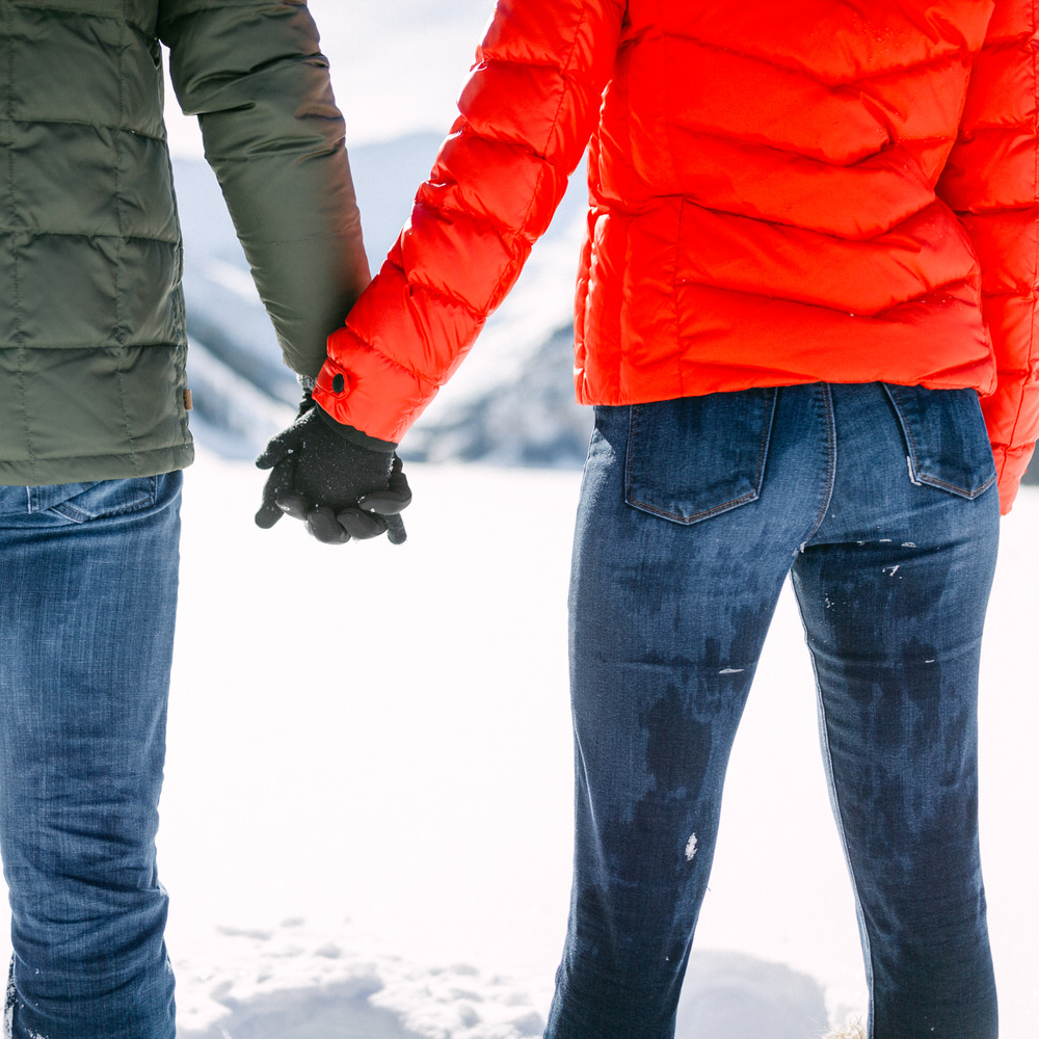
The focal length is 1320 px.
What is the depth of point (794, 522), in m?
1.202
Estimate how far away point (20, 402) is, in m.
1.246
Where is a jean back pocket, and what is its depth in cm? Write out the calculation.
Pixel: (697, 454)
Opposite edges: (624, 491), (774, 415)
Size in the image = sqrt((774 - 624)^2 + (491 - 415)^2) = 168 px
Real size ≈ 15.4 cm
Distance = focal length * real size / size in the image = 1320 * 15.4 / 168 = 121.0 cm
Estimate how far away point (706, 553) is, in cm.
120.2
